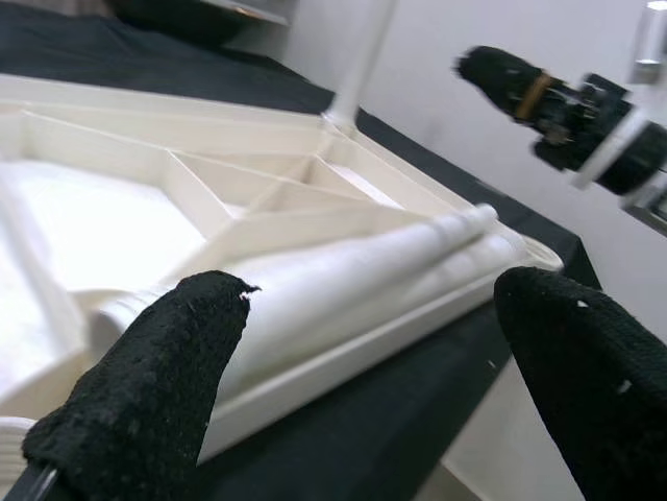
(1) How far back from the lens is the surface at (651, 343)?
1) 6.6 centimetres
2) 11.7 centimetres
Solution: 1) 6.6 centimetres
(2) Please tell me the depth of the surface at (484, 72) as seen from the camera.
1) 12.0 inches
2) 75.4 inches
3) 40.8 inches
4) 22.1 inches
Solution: 1) 12.0 inches
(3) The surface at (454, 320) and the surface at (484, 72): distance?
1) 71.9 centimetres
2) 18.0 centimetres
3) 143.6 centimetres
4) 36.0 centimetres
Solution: 2) 18.0 centimetres
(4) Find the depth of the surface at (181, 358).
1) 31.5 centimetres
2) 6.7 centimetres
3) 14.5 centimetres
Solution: 2) 6.7 centimetres
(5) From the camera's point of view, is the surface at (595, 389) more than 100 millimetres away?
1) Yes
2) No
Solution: 2) No
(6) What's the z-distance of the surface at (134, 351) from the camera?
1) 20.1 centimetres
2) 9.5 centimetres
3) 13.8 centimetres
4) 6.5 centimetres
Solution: 4) 6.5 centimetres
